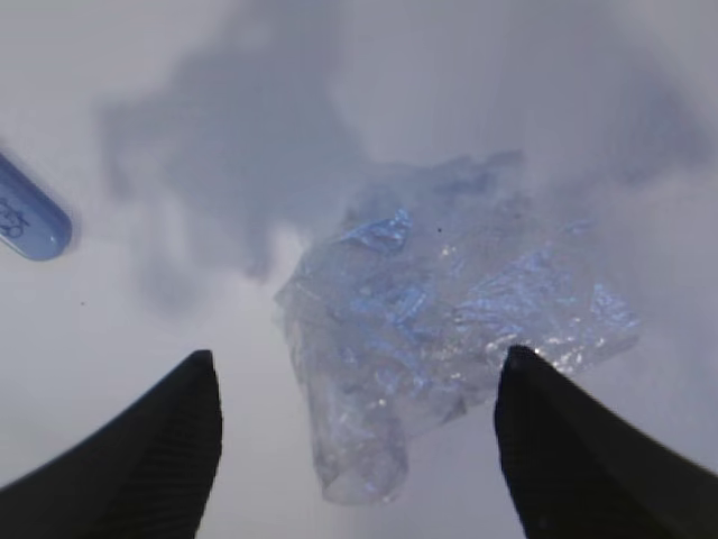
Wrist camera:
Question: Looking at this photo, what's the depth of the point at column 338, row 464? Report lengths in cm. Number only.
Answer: 18.8

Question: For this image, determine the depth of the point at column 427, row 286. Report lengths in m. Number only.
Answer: 0.166

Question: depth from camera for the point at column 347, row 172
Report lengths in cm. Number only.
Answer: 15.3

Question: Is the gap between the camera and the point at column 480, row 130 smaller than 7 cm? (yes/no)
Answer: no

